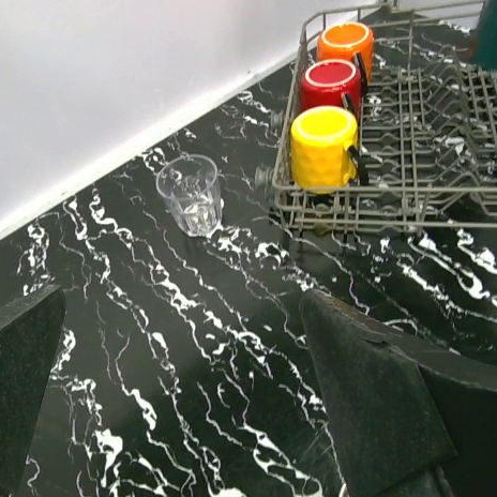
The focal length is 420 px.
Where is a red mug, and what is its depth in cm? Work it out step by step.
Position in the image: (332, 81)
Edges: (302, 82), (362, 91)
Apparent size = √((362 - 302)² + (91 - 82)²) = 61 px
Actual size ≈ 8.7 cm
Depth = focal length × actual size / apparent size = 420 × 8.7 / 61 = 59.9 cm
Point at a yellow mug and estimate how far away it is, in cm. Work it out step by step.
Position in the image: (326, 154)
Edges: (327, 106), (330, 185)
Apparent size = √((330 - 327)² + (185 - 106)²) = 79 px
Actual size ≈ 10.5 cm
Depth = focal length × actual size / apparent size = 420 × 10.5 / 79 = 55.8 cm
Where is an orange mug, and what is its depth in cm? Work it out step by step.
Position in the image: (347, 41)
Edges: (322, 34), (371, 55)
Apparent size = √((371 - 322)² + (55 - 34)²) = 53 px
Actual size ≈ 8.4 cm
Depth = focal length × actual size / apparent size = 420 × 8.4 / 53 = 66.6 cm
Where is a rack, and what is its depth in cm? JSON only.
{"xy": [445, 122], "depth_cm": 61.2}
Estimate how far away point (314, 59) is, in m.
0.798
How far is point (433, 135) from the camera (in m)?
0.605
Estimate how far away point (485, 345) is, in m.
0.423
